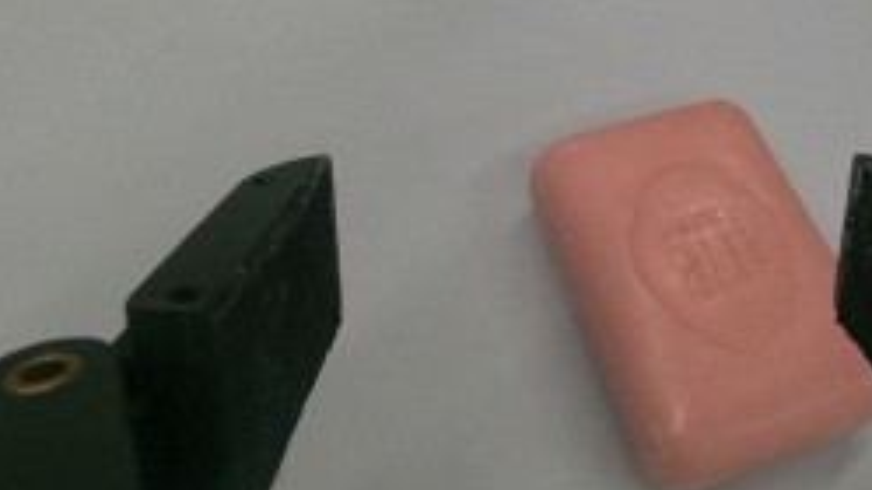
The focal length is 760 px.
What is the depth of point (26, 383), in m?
0.066
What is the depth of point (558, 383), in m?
0.167
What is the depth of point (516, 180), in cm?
19.5
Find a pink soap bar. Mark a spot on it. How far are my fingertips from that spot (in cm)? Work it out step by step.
Where the fingertips would meet: at (572, 211), depth ≈ 11.4 cm
Pink soap bar: at (691, 246), depth ≈ 15.4 cm
Ahead = object depth - fingertip depth = 15.4 - 11.4 = 4.0 cm
Right of the fingertips ≈ 2.8 cm
Down from the fingertips ≈ 1.0 cm
Total distance = sqrt(ahead^2 + right^2 + down^2) = sqrt(4.0^2 + 2.8^2 + 1.0^2) = 5.0 cm
